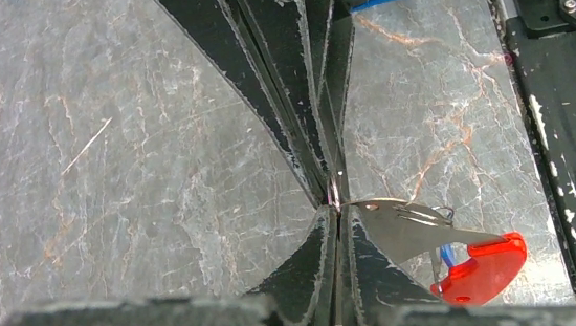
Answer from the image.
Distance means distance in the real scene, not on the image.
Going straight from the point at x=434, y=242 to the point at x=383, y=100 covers 22.2 cm.
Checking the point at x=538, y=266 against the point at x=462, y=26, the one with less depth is the point at x=538, y=266.
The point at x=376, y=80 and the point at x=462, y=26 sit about 8.6 cm from each other.
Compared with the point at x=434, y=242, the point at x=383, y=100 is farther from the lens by 20.6 cm.
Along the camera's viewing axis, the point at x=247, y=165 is 38.1 cm out.
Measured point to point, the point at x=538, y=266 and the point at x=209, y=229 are 23.8 cm apart.
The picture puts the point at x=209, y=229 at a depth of 36.6 cm.
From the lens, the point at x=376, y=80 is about 37.1 cm away.
